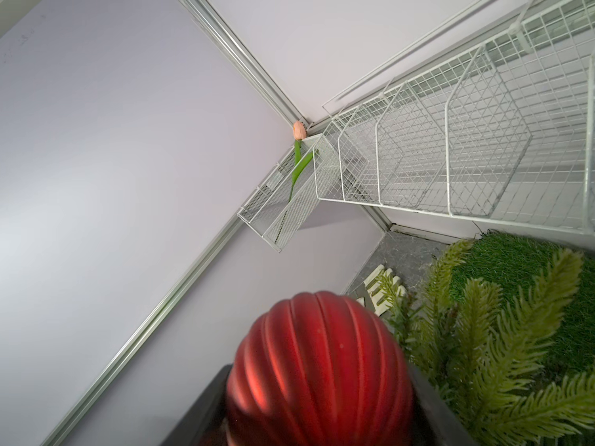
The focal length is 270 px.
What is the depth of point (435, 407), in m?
0.066
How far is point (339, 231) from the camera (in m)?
0.840
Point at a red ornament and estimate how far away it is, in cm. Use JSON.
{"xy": [319, 393], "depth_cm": 6.4}
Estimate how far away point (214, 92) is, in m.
0.672
